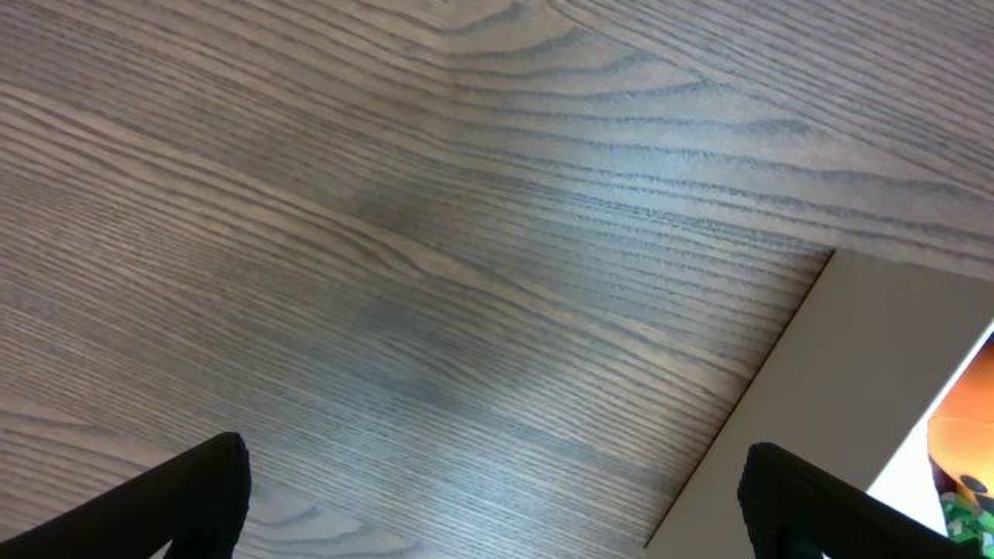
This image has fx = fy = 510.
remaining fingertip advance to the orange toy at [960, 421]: 0.091 m
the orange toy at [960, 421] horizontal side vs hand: right
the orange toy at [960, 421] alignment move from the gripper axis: 0.194 m right and 0.072 m down
